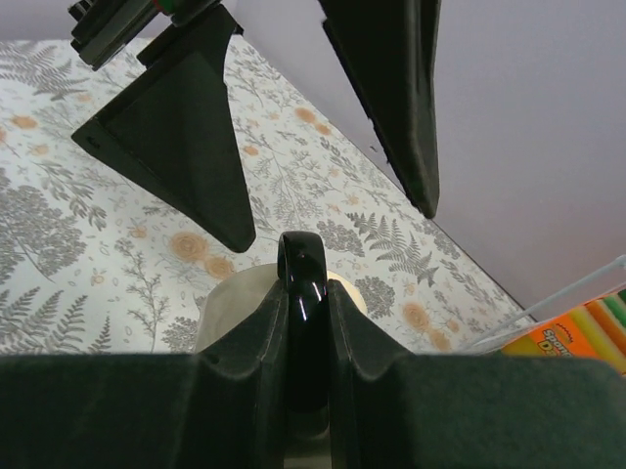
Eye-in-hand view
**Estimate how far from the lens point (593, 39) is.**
Estimated at 0.443 meters.

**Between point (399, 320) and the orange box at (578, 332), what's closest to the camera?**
I'd say the orange box at (578, 332).

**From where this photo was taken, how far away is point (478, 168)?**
0.579 meters, roughly.

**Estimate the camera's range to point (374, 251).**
Estimated at 0.527 meters.

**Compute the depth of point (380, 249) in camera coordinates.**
Point (380, 249) sits about 0.535 meters away.

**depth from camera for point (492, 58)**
Looks like 0.514 meters.

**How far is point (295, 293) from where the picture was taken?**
Depth: 0.125 meters.

